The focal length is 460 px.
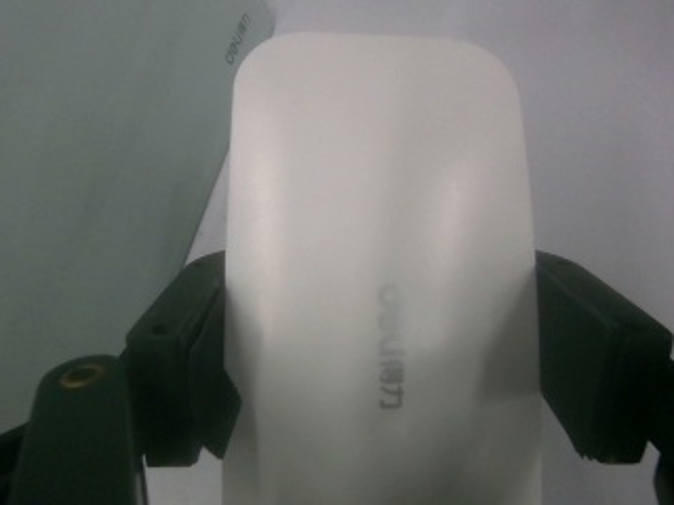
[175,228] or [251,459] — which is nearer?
[251,459]

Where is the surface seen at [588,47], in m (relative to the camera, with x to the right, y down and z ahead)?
(0.095, -0.078, 0.172)

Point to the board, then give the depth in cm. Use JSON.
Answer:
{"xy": [45, 211], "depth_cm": 11.1}

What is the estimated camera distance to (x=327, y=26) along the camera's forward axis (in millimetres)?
182

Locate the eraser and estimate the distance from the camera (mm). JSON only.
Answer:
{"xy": [375, 211], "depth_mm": 81}

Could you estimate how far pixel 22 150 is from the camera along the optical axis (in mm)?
105

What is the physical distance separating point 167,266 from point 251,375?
8.3 cm

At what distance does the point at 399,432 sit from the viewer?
0.076 meters

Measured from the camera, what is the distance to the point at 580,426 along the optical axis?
2.87 inches

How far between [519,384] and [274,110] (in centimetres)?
6.6

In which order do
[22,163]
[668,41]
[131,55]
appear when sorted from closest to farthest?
1. [22,163]
2. [131,55]
3. [668,41]

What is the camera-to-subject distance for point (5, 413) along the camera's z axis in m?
0.107

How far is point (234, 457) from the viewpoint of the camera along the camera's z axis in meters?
0.076

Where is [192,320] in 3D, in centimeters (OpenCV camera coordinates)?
(-2.2, 1.0, 6.8)

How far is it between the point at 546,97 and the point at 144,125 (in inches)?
5.44

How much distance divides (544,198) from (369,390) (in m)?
0.109

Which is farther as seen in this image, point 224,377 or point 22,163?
point 22,163

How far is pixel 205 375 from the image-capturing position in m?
0.069

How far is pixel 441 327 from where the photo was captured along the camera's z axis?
0.260ft
